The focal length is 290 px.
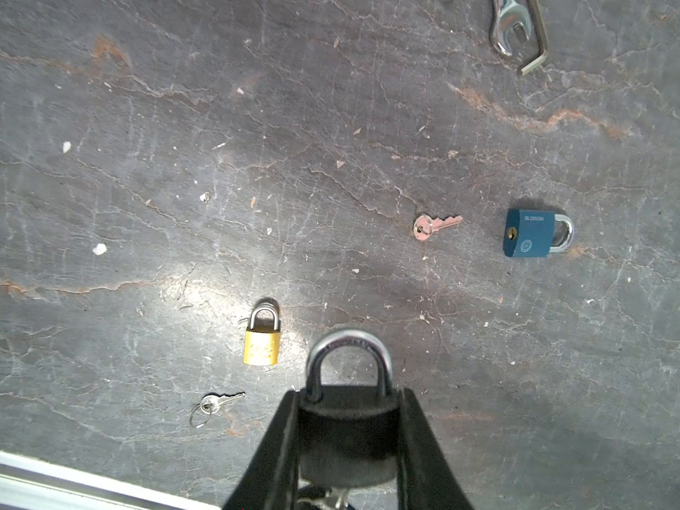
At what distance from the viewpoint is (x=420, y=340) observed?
0.248 m

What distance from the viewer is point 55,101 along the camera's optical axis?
16.6 cm

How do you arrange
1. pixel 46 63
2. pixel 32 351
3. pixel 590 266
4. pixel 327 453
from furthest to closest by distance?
pixel 590 266 > pixel 32 351 > pixel 46 63 > pixel 327 453

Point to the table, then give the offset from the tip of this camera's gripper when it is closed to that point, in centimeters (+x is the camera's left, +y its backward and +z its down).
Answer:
[107, 177], offset (14.7, -8.4, -9.4)

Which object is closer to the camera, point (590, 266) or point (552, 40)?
point (552, 40)

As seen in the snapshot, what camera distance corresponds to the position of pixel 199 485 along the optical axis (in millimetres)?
239

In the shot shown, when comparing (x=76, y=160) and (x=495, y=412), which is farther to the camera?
(x=495, y=412)

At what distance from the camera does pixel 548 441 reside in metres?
0.306

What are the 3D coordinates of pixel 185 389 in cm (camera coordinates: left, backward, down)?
(11.6, -21.9, 9.4)

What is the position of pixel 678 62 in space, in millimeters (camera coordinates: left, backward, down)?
(-293, -235, -155)

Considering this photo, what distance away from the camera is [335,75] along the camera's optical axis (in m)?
0.190

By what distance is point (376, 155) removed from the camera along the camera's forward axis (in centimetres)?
20.6

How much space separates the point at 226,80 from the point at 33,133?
0.376 feet

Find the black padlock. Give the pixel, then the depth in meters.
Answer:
(348, 434), 0.082 meters

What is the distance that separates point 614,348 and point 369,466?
1.155 feet

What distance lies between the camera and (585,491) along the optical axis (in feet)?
1.103

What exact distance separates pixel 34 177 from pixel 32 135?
0.023 metres

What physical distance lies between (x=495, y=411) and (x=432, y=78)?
28.8 cm

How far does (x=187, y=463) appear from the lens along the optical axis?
23.3 centimetres
